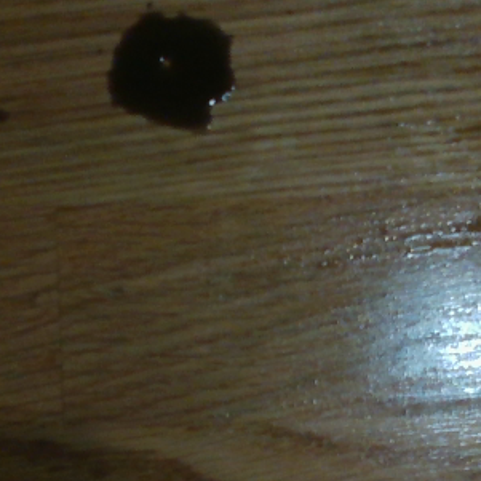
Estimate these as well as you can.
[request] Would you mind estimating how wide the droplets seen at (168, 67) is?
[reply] 2.8 cm
